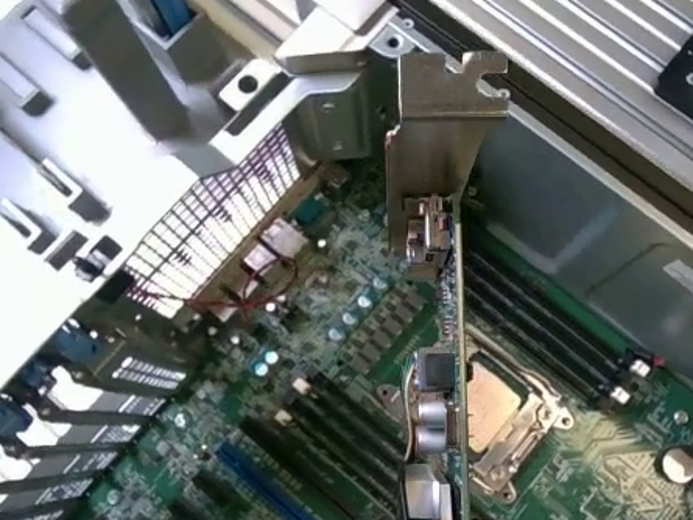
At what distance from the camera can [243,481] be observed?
0.357 metres

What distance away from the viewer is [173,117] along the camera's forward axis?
1.429 feet

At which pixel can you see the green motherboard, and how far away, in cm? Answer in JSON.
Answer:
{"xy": [337, 399], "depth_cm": 36.2}

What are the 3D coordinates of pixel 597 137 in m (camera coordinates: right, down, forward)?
(0.098, -0.048, 0.239)

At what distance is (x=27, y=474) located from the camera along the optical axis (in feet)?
0.927

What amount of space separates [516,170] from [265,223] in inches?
5.99

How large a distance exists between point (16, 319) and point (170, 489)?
0.170 m

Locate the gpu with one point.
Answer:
[455,399]

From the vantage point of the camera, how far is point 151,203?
0.801 feet

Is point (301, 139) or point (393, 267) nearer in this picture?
point (301, 139)

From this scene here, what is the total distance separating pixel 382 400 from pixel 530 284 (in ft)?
0.382

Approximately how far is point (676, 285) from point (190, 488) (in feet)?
0.942

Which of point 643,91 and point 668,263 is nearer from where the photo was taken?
point 668,263

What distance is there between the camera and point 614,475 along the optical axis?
1.119 feet

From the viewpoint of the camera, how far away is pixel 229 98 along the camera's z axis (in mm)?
272

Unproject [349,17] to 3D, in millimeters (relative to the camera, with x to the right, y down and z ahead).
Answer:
(2, -100, 262)

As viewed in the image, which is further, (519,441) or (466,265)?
(466,265)

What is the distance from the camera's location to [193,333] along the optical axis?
1.219 ft

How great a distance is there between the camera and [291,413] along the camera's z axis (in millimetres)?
361
